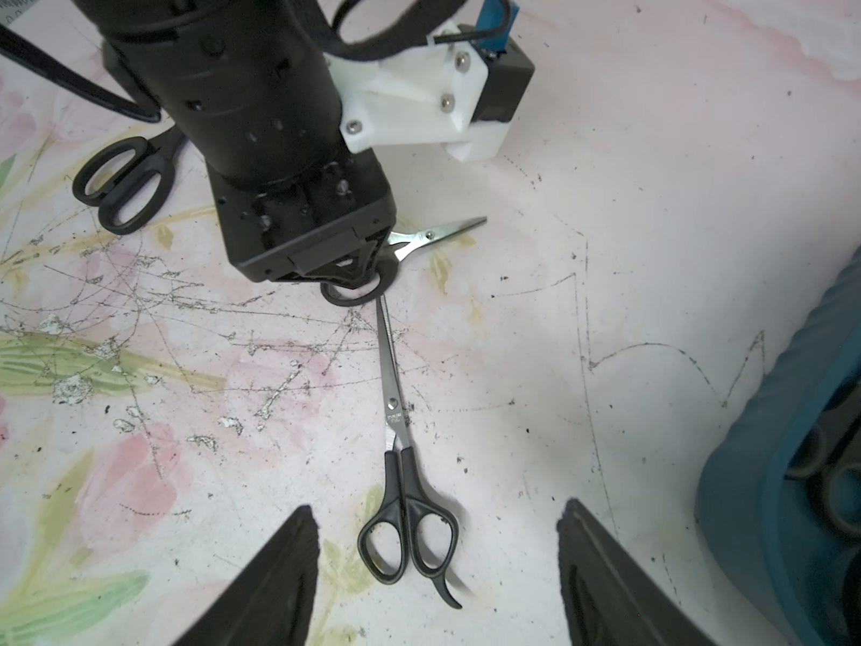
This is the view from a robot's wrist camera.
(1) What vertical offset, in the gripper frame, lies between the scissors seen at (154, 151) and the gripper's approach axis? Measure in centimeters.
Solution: 6.9 cm up
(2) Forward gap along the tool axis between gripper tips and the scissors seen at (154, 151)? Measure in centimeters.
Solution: 24.1 cm
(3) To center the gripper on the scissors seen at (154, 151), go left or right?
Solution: Left
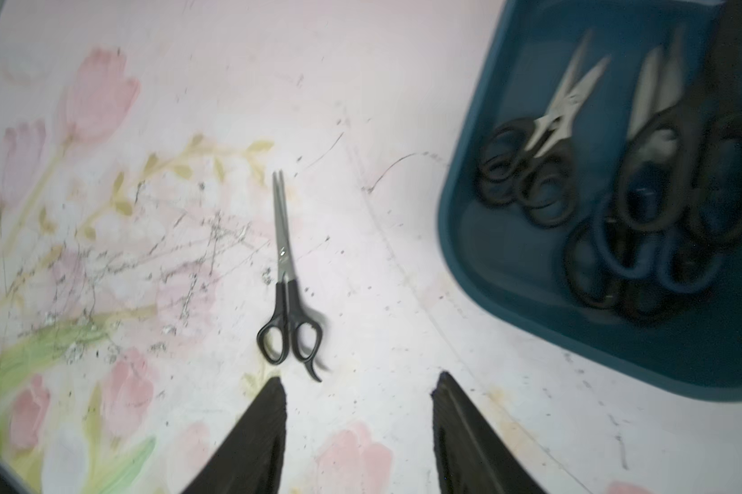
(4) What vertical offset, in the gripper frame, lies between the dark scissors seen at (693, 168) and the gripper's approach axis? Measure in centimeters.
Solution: 3.7 cm up
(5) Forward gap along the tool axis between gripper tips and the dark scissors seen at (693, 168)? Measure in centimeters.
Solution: 9.9 cm
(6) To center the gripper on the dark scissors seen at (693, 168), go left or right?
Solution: Right
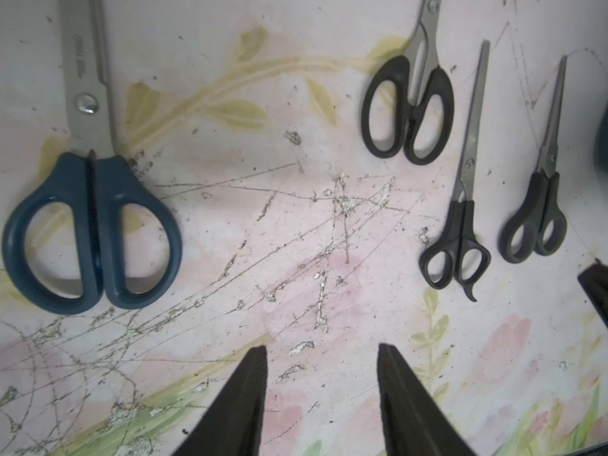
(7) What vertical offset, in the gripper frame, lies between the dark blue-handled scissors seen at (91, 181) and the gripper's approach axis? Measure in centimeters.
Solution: 4.5 cm up
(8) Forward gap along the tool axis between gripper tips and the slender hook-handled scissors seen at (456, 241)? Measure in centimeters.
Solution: 9.6 cm
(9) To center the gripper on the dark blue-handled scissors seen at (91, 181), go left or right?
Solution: Left
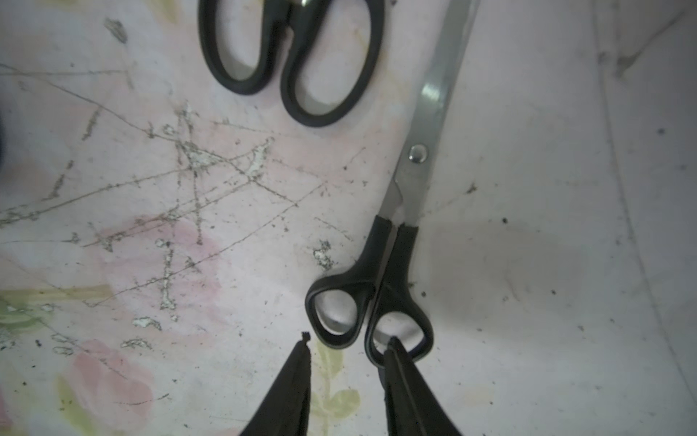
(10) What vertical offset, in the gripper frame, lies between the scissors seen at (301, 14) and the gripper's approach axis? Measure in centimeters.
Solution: 10.6 cm up
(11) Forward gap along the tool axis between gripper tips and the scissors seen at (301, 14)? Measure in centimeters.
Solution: 3.2 cm
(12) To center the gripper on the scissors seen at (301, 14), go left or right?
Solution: Left
